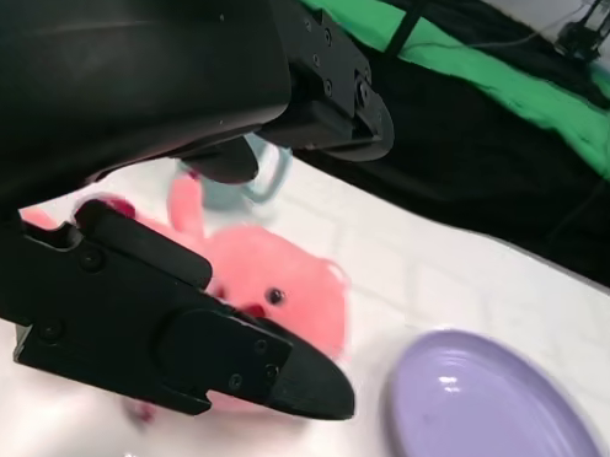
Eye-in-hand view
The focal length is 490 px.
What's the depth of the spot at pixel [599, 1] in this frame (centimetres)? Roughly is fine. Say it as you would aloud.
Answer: One hundred seven centimetres
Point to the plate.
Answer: [502, 447]
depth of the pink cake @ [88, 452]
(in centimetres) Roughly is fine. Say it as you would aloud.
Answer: No pink cake visible
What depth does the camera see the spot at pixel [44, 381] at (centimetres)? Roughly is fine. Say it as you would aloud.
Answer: Twenty-nine centimetres
